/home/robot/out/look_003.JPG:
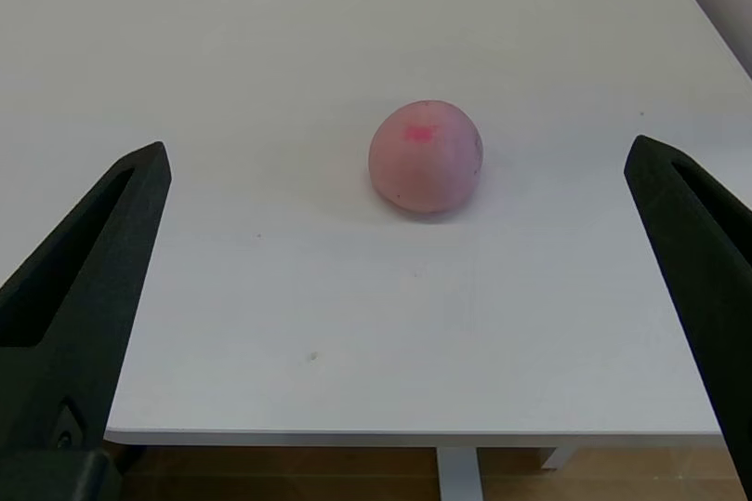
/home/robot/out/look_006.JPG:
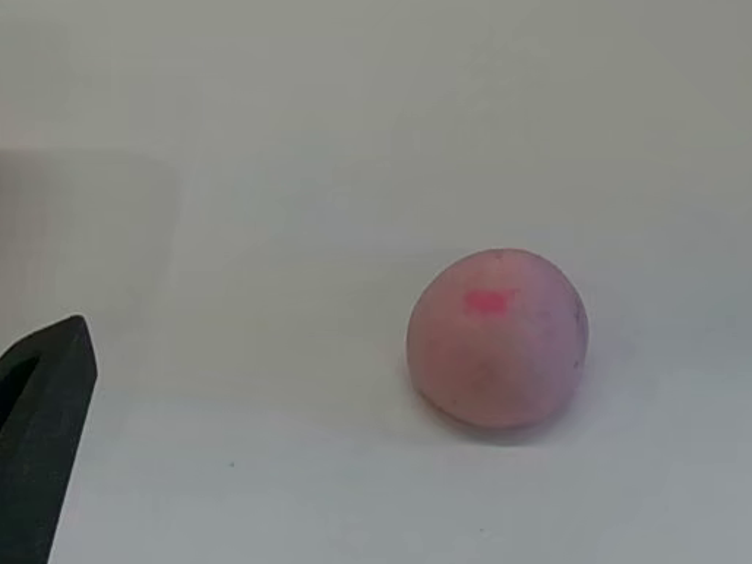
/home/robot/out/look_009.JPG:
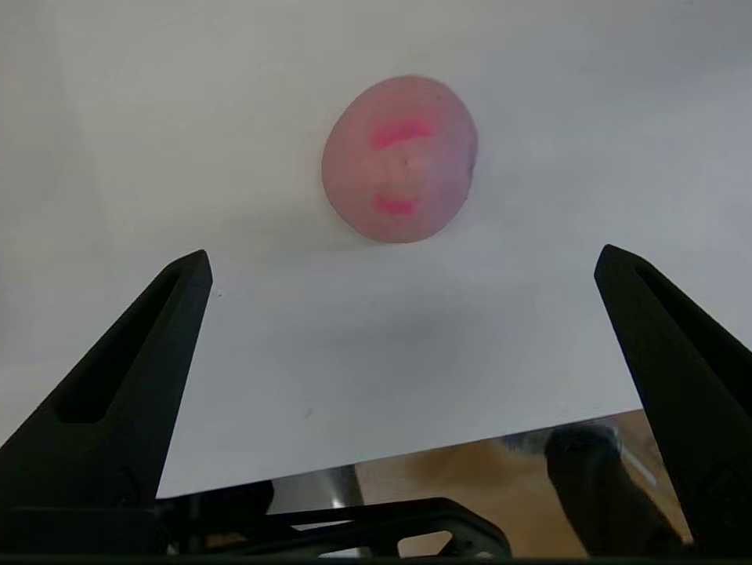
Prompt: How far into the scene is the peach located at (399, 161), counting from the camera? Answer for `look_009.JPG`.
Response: The distance between the lens and the peach located at (399, 161) is 19.2 cm.

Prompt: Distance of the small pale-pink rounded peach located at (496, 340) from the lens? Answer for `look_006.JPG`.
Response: The image puts the small pale-pink rounded peach located at (496, 340) at a depth of 28.1 cm.

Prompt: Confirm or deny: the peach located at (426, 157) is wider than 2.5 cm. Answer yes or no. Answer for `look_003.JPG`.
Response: yes

